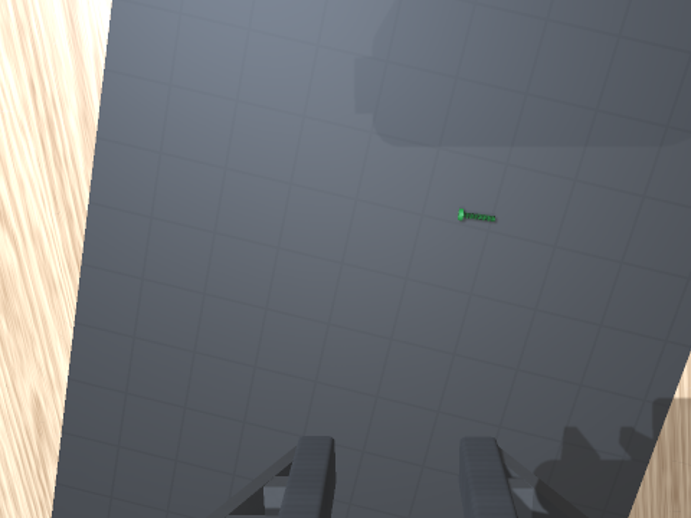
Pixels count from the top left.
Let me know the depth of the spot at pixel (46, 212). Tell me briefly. Roughly 425 millimeters from the viewpoint.
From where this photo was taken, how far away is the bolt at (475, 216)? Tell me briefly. Close to 386 millimeters.
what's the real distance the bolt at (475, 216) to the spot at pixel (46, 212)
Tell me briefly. Close to 281 millimeters.
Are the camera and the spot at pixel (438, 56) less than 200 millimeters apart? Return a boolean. False
